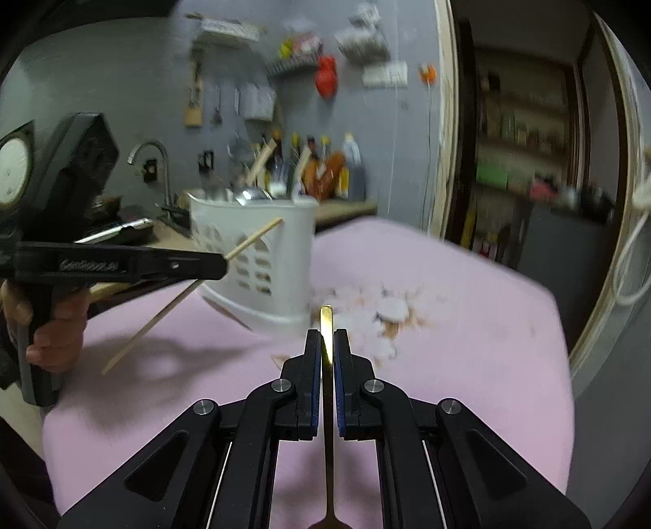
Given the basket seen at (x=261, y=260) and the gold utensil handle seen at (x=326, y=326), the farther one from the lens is the basket.
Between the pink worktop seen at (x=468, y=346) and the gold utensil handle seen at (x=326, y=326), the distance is 7.5 in.
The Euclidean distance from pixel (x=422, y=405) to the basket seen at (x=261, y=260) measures 7.0 in.
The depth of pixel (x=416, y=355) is 8.7 in.
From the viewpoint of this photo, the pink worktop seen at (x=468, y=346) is 8.8 in away.
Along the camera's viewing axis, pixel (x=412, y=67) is 23.3 in out.
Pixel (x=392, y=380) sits 7.6 in from the camera.
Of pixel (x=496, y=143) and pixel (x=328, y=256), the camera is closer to pixel (x=328, y=256).
